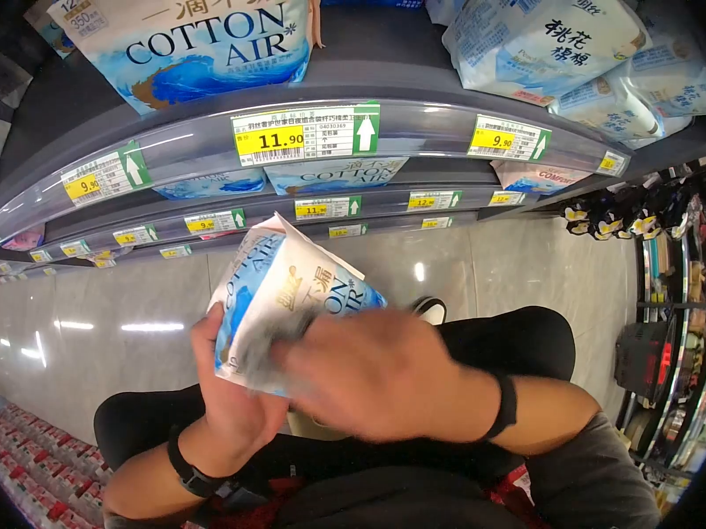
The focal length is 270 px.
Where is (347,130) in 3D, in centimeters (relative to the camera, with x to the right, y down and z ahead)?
(-0.3, -8.6, 15.9)

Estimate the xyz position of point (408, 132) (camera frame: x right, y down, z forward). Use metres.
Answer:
(0.040, -0.093, 0.174)

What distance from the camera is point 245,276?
0.177 m

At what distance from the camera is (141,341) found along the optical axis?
649 millimetres

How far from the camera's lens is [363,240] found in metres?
0.786

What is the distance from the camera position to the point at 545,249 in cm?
88.7

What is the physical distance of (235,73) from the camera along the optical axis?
0.105m

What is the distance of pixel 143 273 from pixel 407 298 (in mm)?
801

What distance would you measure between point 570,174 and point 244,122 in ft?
1.473

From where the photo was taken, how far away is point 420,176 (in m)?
0.382

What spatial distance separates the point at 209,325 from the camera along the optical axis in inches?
7.16

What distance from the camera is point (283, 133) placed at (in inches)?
5.96

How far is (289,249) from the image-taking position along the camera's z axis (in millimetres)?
172

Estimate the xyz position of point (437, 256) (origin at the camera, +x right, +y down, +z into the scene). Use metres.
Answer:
(0.256, -0.022, 0.798)

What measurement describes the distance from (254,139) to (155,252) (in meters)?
0.703

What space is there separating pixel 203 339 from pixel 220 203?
231 millimetres
